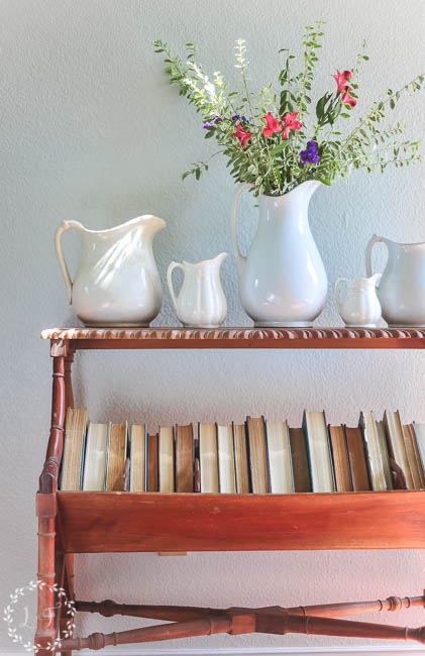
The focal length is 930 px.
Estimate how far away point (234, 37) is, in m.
2.185
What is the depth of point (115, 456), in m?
1.885
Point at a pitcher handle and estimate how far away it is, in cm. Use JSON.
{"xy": [233, 225], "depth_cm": 200.6}
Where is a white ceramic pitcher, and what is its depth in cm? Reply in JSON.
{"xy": [282, 261], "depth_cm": 191.6}
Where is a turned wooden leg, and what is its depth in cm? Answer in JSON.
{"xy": [50, 509], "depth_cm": 177.9}
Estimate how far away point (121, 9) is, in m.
2.188
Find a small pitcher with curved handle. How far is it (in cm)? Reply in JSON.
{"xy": [114, 274], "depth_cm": 193.7}
